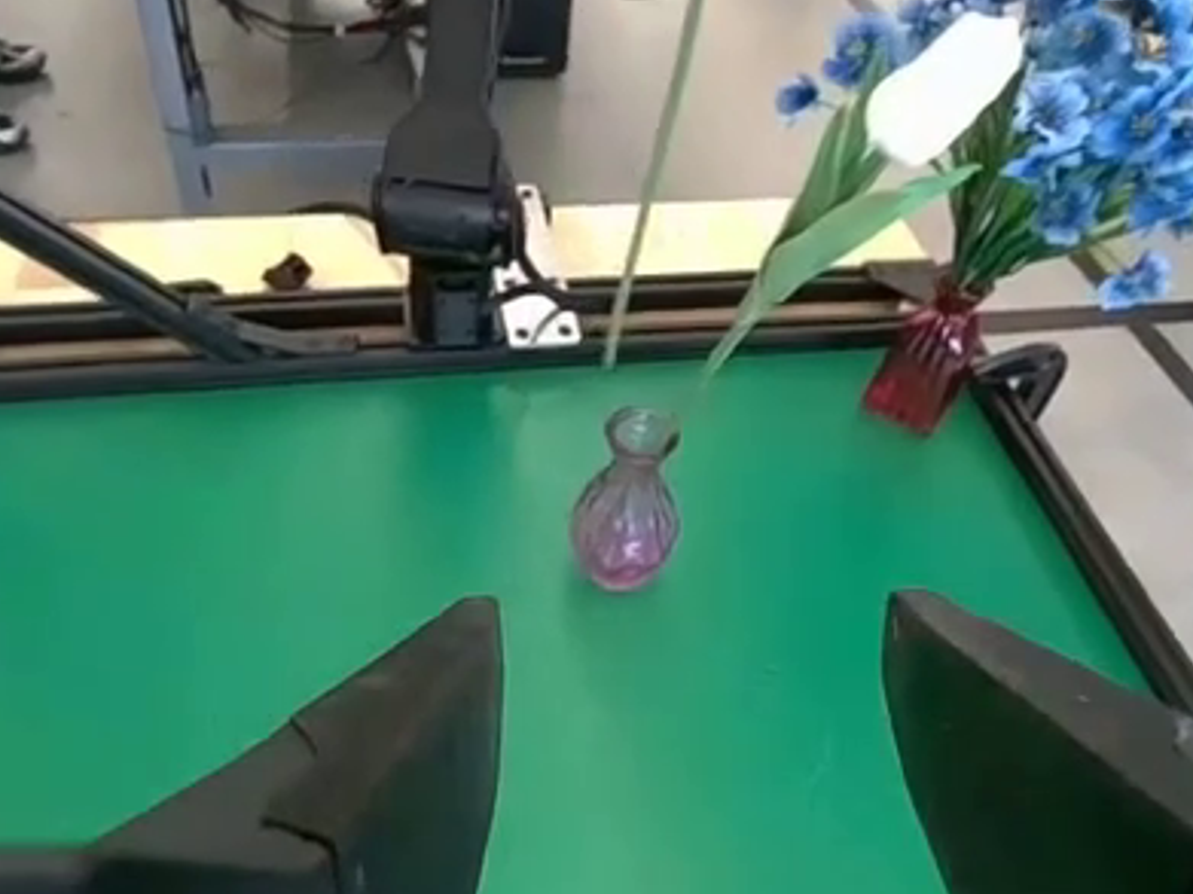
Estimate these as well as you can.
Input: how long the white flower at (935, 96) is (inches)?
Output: 2.8
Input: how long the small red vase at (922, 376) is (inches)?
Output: 4.0
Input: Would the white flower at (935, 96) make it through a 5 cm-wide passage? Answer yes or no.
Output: Yes
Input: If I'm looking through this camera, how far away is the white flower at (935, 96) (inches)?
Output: 14.5
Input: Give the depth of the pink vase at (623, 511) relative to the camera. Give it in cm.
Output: 52.7
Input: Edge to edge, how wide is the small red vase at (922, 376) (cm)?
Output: 5.3
